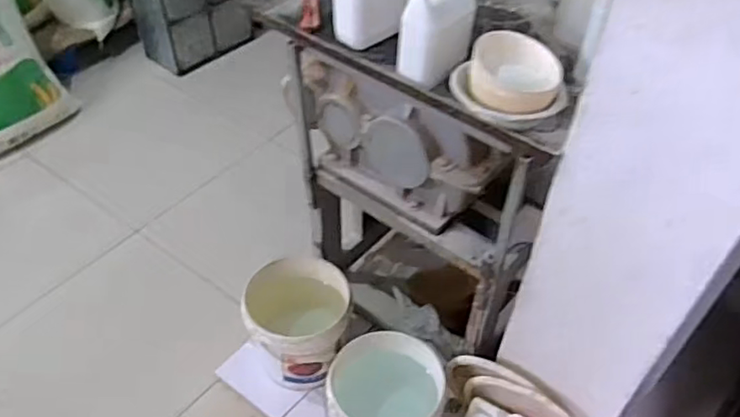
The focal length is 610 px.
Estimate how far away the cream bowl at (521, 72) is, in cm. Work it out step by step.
Endpoints: (468, 72), (563, 72)
Real size: about 15.5 cm
Apparent size = 563 - 468 = 95 px
Distance = focal length * real size / apparent size = 610 * 15.5 / 95 = 99.5 cm
